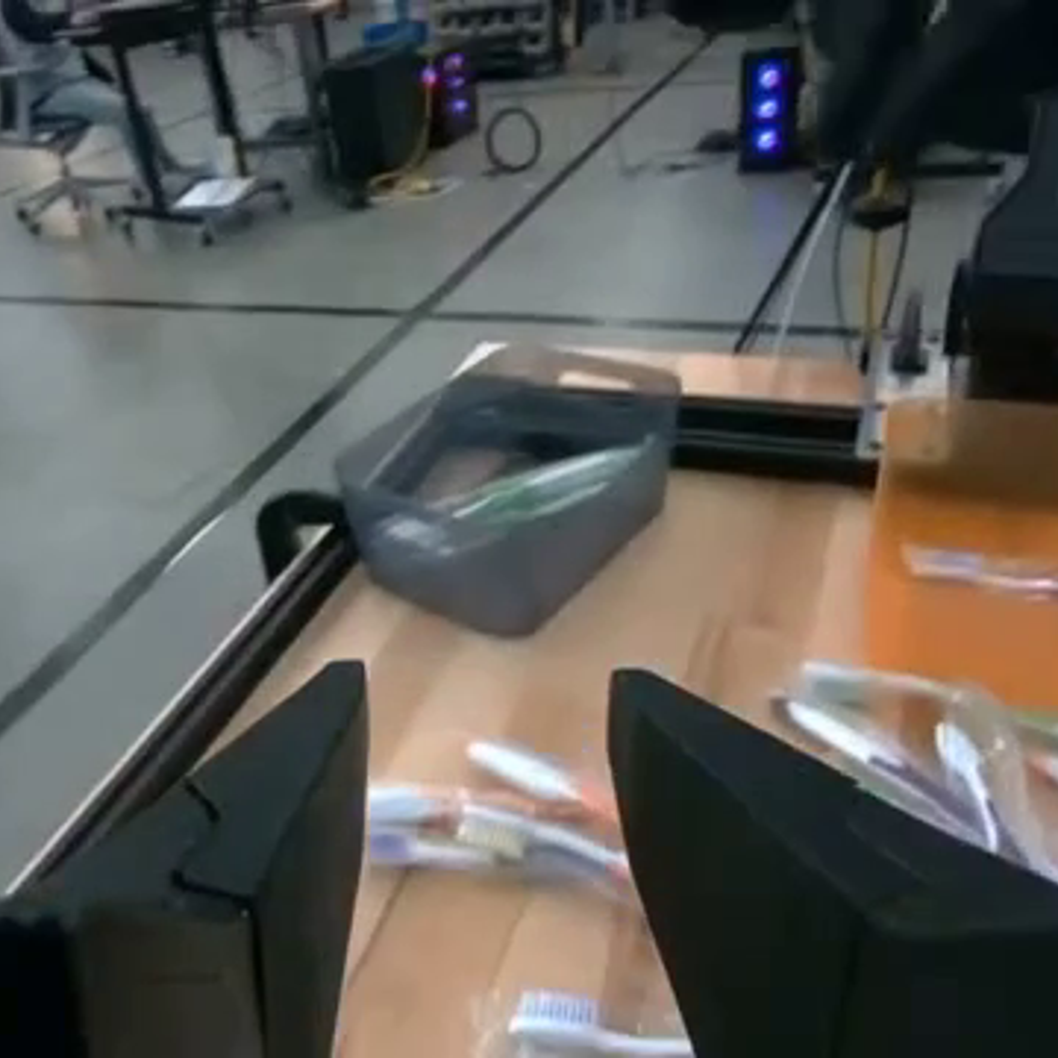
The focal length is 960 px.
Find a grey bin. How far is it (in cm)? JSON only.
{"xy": [483, 545], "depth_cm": 50.3}
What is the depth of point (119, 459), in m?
2.69
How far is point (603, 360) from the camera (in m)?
0.63
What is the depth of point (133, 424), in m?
2.85
